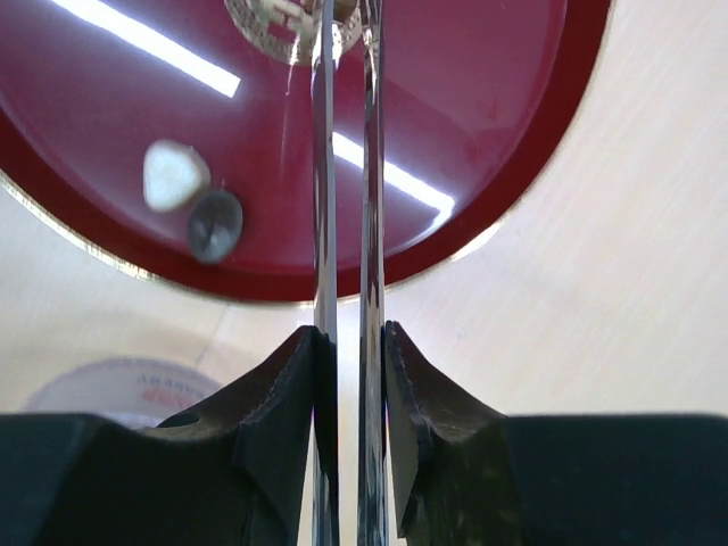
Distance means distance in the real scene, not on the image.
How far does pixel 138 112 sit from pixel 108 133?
0.017 metres

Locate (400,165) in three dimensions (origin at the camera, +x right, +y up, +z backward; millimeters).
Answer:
(19, 59, -240)

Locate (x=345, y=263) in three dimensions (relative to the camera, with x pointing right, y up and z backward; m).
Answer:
(-0.011, 0.007, -0.247)

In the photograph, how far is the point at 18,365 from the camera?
22.8 centimetres

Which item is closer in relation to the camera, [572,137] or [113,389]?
[113,389]

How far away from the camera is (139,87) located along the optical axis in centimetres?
19.9

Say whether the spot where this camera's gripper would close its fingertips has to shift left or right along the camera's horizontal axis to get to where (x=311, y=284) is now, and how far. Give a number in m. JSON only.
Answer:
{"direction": "left", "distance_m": 0.024}

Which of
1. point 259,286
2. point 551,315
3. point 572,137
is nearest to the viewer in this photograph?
point 259,286

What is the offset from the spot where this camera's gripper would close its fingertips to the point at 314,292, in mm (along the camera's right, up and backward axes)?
(-21, 11, -84)

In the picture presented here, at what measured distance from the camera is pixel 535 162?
0.241 meters

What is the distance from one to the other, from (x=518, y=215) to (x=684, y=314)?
170 mm

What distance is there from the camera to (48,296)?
221mm

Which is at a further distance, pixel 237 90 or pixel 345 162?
pixel 345 162

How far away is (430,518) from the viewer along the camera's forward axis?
6.1cm

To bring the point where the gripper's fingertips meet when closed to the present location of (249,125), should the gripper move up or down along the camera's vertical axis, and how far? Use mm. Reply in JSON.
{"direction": "up", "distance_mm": 92}

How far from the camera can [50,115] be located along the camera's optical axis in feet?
0.638

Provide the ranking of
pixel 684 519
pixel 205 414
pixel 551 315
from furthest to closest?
pixel 551 315 > pixel 205 414 > pixel 684 519

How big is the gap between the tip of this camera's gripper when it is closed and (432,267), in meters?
0.102

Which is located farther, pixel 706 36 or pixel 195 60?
pixel 706 36

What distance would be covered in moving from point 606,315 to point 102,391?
31.2 centimetres

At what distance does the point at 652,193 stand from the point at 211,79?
0.899 ft

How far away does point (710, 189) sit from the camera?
30.1 centimetres

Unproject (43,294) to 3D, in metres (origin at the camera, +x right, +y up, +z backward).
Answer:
(-0.160, -0.009, -0.220)

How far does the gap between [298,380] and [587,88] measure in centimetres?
21.6

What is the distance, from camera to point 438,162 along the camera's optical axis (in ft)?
0.804

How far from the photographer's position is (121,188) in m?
0.210

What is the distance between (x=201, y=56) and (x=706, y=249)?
1.139 ft
